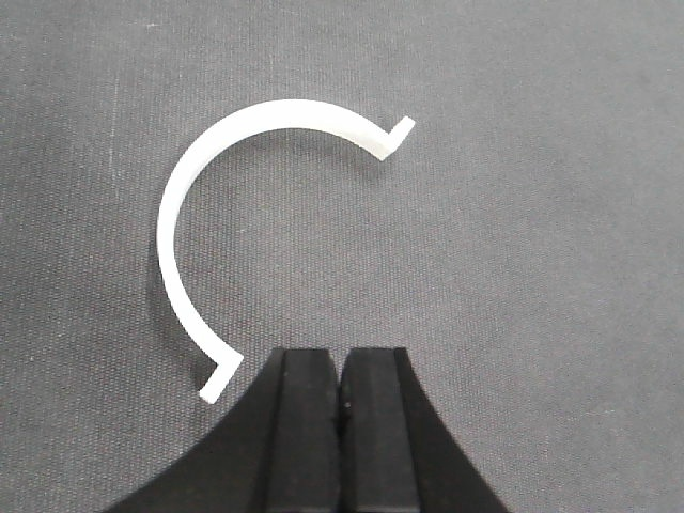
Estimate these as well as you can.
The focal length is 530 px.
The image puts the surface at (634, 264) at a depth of 36.6 cm.
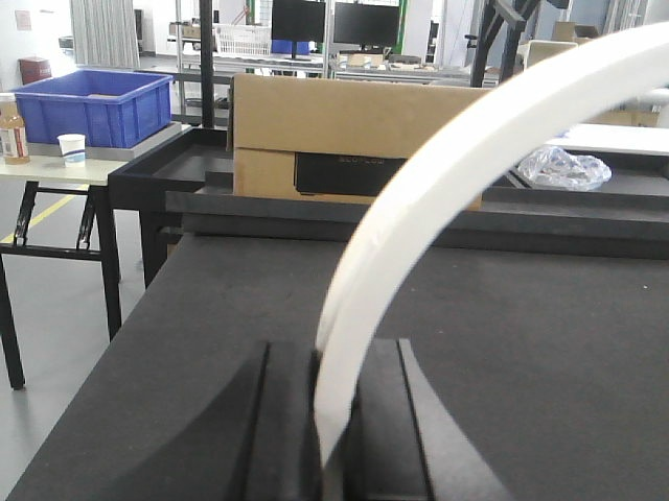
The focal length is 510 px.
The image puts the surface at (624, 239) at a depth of 94.9 cm.
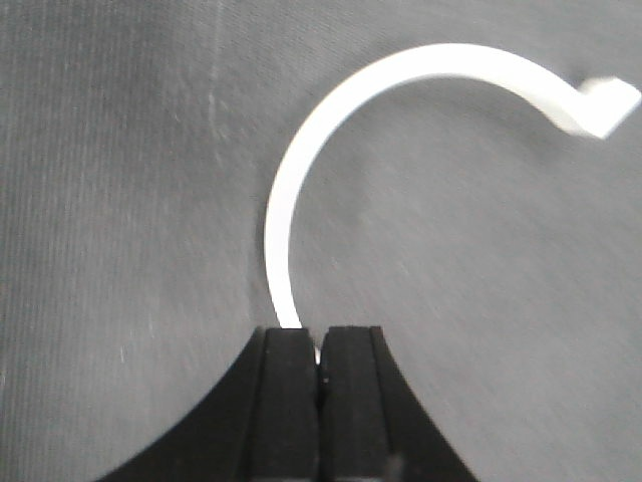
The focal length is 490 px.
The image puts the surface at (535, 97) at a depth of 21.5 cm.
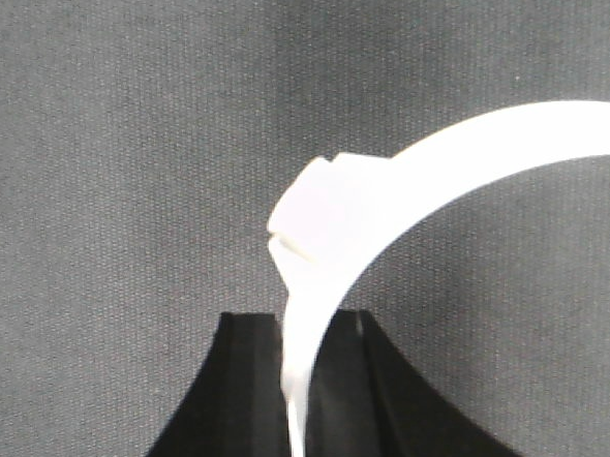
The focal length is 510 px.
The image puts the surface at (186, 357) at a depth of 22.7 cm.
